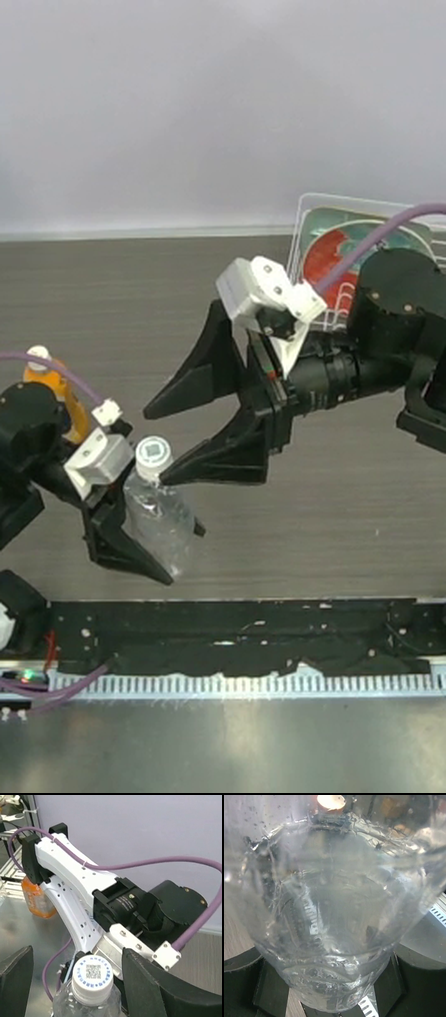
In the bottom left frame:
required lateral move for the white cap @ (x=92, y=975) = Right.
